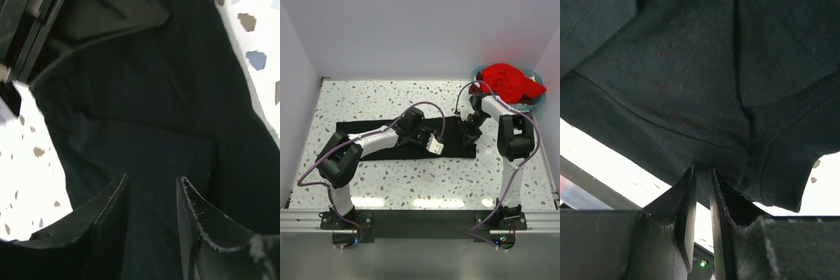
Measured from the camera, the farther of point (255, 51) and the black cloth at (163, 102) is the black cloth at (163, 102).
Measured in 3D, the distance from point (186, 63) to the black cloth at (163, 102) is 0.039 m.
The distance between the lens and point (225, 183) is 0.202 m.
From point (167, 267) to point (225, 183) it is 0.093 m.
The depth of point (1, 107) is 0.220 m.
Point (255, 51) and point (190, 167) sit about 0.104 m from each other.
